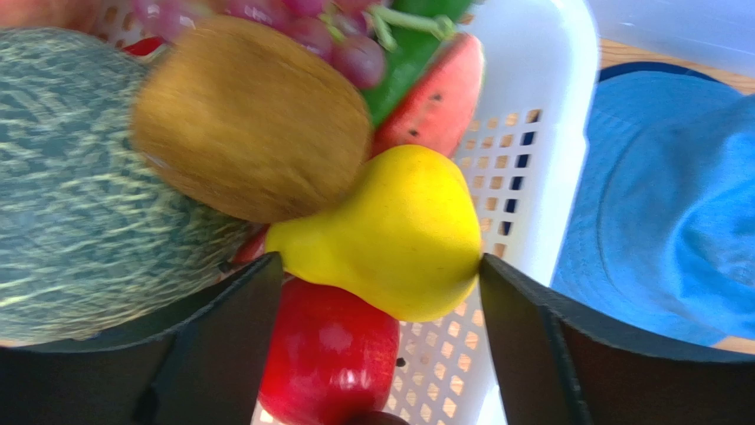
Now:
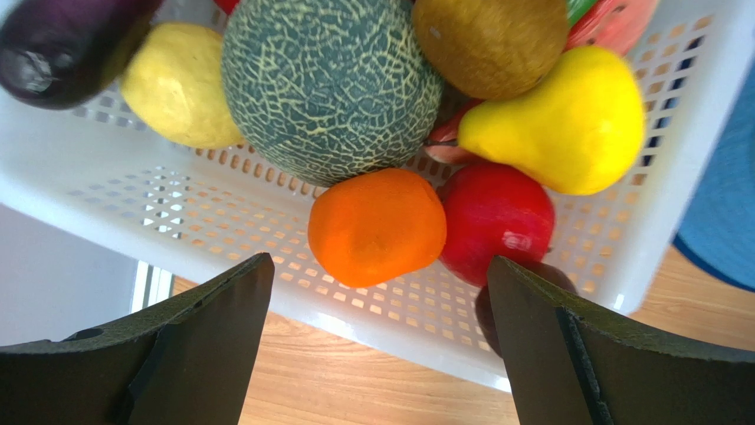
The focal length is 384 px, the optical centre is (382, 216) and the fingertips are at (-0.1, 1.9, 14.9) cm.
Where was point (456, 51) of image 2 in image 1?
[196, 181]
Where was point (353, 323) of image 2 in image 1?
out of view
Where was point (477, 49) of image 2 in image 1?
[226, 177]
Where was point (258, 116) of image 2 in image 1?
out of view
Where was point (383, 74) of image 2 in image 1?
[108, 208]
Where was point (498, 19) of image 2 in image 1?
[246, 135]
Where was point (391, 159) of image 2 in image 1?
[172, 299]
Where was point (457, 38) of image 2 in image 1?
[188, 167]
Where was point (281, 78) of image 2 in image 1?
out of view
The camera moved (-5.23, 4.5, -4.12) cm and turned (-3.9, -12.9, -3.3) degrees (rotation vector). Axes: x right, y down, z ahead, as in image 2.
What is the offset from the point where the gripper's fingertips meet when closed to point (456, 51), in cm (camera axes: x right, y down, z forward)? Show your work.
Match in image 1: (196, 181)
Lens distortion: small
Corrected for the turn = (196, 181) rotated by (3.9, 12.9, 3.3) degrees = (295, 150)
Parallax in x = 295 - 456 = -161 px
Pixels from centre = 295 - 382 = -87 px
Depth = (focal length × move right - pixels from centre × move ahead) / parallax = (384 × (-5.23) - (-87) × (-4.12)) / (-161) = (-2008.32 - 358.44) / (-161) = -2366.76 / (-161) = 14.7 cm
Right of the camera = (x - centre x) × depth / focal length = (456 - 382) × 14.7 / 384 = 2.8 cm
Down from the camera = (y - centre y) × depth / focal length = (51 - 216) × 14.7 / 384 = -6.3 cm
Offset = (right, down, depth) - fingertips = (2.8, -6.3, 14.7) - (-0.1, 1.9, 14.9) = (2.9, -8.2, -0.2) cm
Is that point where the fingertips would close? no
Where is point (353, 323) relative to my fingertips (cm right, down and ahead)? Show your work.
Match in image 1: out of view, so can't triangulate
Depth by eye ≈ 19.2 cm
Right of the camera = (x - centre x) × depth / focal length = (353 - 382) × 19.2 / 384 = -1.4 cm
Down from the camera = (y - centre y) × depth / focal length = (323 - 216) × 19.2 / 384 = 5.4 cm
Offset = (right, down, depth) - fingertips = (-1.4, 5.4, 19.2) - (-0.1, 1.9, 14.9) = (-1.3, 3.5, 4.3) cm
Is that point where the fingertips would close? no
